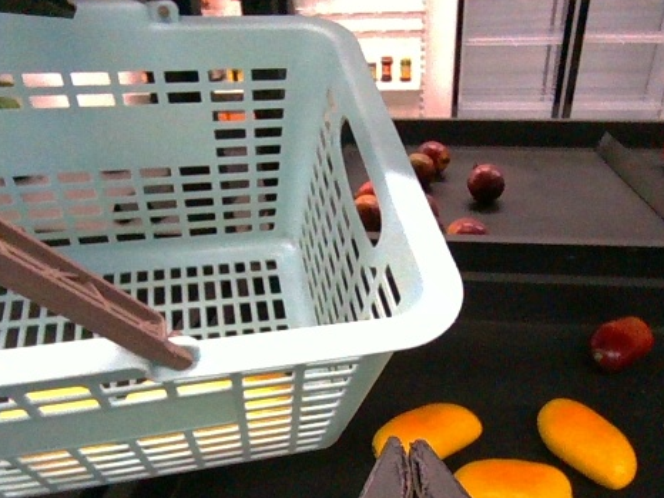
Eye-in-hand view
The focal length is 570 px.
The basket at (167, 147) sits 39.8 cm from the gripper's fingertips.
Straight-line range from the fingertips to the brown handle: 13.7 cm.
